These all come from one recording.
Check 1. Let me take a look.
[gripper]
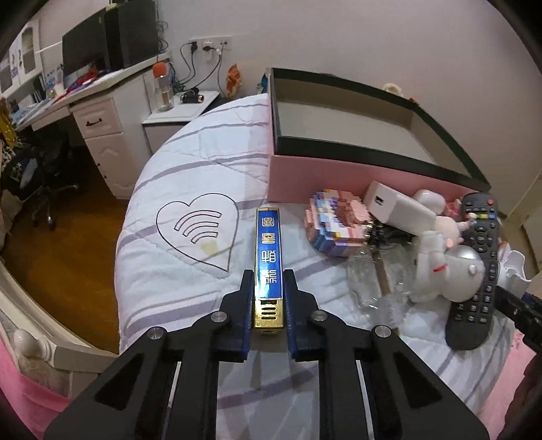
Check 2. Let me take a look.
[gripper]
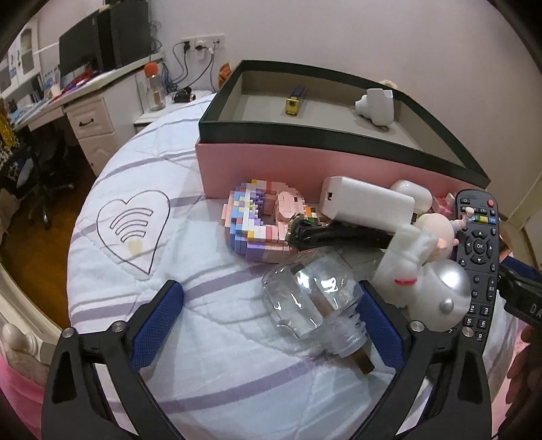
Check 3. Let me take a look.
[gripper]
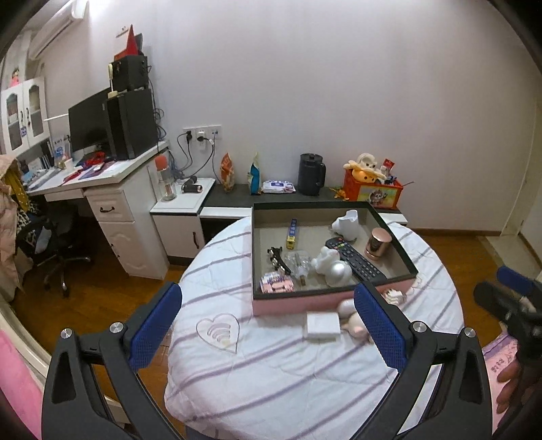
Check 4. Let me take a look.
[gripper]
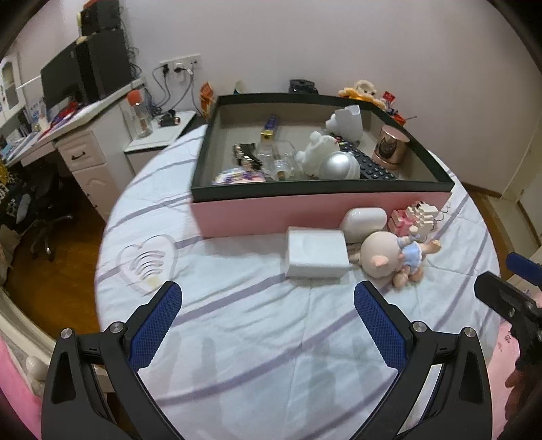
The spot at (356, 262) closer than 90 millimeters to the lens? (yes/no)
No.
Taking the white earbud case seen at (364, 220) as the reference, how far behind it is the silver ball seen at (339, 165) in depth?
About 29 millimeters.
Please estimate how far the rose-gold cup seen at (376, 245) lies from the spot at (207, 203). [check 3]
About 960 millimeters.
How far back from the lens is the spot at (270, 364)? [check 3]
About 230 millimeters.
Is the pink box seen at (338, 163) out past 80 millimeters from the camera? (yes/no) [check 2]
Yes.
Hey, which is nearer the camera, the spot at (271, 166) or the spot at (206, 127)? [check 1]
The spot at (271, 166).
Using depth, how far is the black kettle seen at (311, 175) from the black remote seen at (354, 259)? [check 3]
About 830 millimeters.
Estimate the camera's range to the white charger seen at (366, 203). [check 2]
About 95 millimeters.
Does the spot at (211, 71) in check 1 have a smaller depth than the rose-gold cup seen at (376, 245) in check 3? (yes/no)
No.
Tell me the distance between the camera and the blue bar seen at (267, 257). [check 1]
About 119 millimeters.
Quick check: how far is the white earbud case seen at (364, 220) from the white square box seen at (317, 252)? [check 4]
About 50 millimeters.
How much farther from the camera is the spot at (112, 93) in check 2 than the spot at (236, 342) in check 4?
438 millimeters.
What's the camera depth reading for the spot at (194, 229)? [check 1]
About 143 millimeters.
